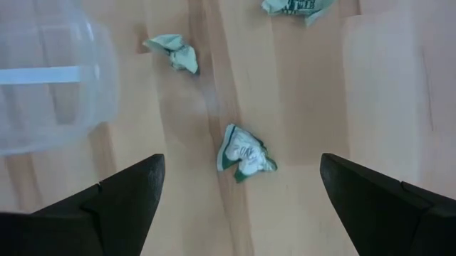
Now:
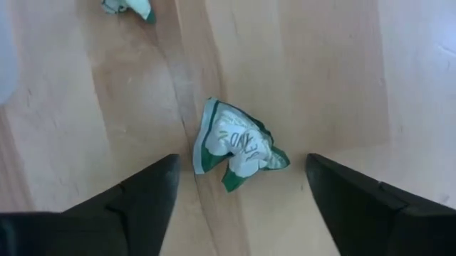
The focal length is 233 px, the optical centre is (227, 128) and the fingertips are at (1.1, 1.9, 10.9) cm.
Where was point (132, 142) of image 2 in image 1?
[181, 147]
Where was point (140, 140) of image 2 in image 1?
[186, 146]
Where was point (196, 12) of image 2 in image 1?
[225, 70]
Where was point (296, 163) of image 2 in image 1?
[282, 168]
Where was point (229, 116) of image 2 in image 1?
[241, 135]
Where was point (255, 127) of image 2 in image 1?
[257, 144]
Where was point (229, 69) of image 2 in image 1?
[243, 107]
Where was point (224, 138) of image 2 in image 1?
[236, 149]
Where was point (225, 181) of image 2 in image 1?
[235, 176]
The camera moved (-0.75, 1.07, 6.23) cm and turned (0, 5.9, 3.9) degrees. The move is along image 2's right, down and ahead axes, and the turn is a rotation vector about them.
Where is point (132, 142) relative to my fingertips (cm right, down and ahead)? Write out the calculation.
In image 1: (181, 147)
Lens distortion: small
With the camera's turn undone = (181, 147) rotated by (0, -5.9, -3.9) degrees = (157, 151)
Parallax in x = 157 - 132 = 25 px
Pixels from centre = 157 - 227 = -70 px
Depth = (focal length * move right - pixels from centre * move ahead) / parallax = (233 * (-0.75) - (-70) * 6.23) / 25 = (-174.75 - (-436.1)) / 25 = 261.35 / 25 = 10.5 cm
Right of the camera = (x - centre x) * depth / focal length = (132 - 227) * 10.5 / 233 = -4.3 cm
Down from the camera = (y - centre y) * depth / focal length = (142 - 128) * 10.5 / 233 = 0.6 cm
From the fingertips = (right, down, depth) - fingertips = (-4.3, 0.6, 10.5) - (1.1, 1.9, 10.9) = (-5.4, -1.3, -0.4) cm
Would closing now pinch that exact spot? no
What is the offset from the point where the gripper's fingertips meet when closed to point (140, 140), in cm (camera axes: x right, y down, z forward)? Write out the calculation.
In image 1: (186, 146)
Lens distortion: small
With the camera's turn undone = (186, 146) rotated by (0, -5.9, -3.9) degrees = (162, 150)
Parallax in x = 162 - 140 = 22 px
Pixels from centre = 162 - 227 = -65 px
Depth = (focal length * move right - pixels from centre * move ahead) / parallax = (233 * (-0.75) - (-65) * 6.23) / 22 = (-174.75 - (-404.95)) / 22 = 230.2 / 22 = 10.5 cm
Right of the camera = (x - centre x) * depth / focal length = (140 - 227) * 10.5 / 233 = -3.9 cm
Down from the camera = (y - centre y) * depth / focal length = (140 - 128) * 10.5 / 233 = 0.5 cm
From the fingertips = (right, down, depth) - fingertips = (-3.9, 0.5, 10.5) - (1.1, 1.9, 10.9) = (-5.0, -1.4, -0.4) cm
Would closing now pinch that exact spot? no
